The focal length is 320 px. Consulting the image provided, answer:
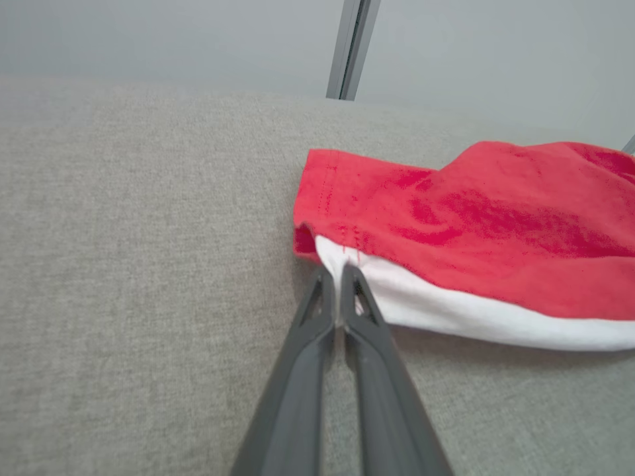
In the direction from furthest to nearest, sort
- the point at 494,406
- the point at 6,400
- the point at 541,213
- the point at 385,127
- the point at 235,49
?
the point at 235,49
the point at 385,127
the point at 541,213
the point at 494,406
the point at 6,400

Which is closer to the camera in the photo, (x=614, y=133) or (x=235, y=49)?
(x=235, y=49)

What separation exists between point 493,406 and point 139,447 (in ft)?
0.413

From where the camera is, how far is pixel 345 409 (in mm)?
110

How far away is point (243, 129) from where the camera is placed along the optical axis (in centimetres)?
24.3

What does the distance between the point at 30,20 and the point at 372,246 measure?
618 millimetres

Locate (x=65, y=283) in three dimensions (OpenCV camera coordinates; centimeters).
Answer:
(-9.5, 1.7, 12.7)

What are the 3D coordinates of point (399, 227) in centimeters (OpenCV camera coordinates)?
(4.4, -0.6, 17.0)

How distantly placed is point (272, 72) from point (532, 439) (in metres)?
0.639

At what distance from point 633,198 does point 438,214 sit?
13.8 cm

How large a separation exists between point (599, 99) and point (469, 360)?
1.073 meters

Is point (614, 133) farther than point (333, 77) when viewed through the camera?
Yes

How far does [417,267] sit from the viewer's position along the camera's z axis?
0.135 meters

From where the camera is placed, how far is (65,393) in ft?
0.330

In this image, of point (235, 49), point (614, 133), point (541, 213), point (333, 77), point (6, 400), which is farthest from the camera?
point (614, 133)

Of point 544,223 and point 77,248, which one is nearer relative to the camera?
point 77,248

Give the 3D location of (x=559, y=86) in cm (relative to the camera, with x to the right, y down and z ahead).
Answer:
(61.2, -38.5, 76.5)

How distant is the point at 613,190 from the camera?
191mm

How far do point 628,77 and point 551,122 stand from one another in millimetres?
235

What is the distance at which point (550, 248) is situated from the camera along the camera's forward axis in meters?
0.173

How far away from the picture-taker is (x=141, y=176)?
0.180 m

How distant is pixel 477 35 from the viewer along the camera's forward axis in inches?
25.35

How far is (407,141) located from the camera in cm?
28.3
